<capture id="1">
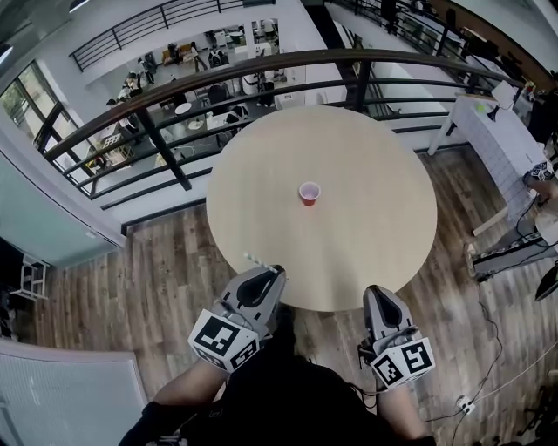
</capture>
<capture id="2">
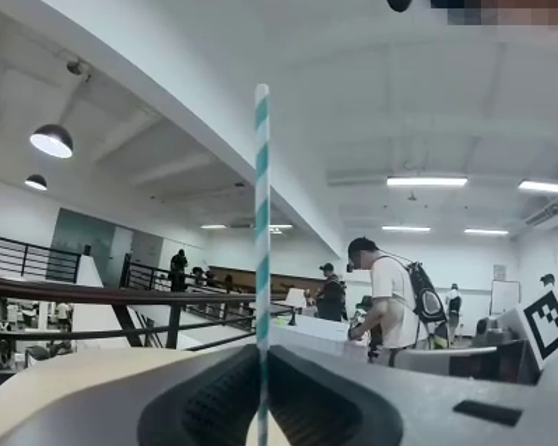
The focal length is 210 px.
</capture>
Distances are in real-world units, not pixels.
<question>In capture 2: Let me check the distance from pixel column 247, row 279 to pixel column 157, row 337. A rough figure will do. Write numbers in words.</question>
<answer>Two hundred ninety-nine centimetres</answer>
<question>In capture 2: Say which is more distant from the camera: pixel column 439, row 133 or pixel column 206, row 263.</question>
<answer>Pixel column 206, row 263</answer>
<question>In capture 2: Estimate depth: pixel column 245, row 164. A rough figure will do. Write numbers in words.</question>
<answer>One hundred eighty-five centimetres</answer>
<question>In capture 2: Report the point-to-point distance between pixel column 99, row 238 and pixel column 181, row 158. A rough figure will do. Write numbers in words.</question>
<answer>Three hundred fifty-seven centimetres</answer>
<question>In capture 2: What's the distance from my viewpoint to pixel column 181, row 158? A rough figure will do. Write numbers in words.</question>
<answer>Four hundred forty-six centimetres</answer>
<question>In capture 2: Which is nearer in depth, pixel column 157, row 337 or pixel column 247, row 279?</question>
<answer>Pixel column 157, row 337</answer>
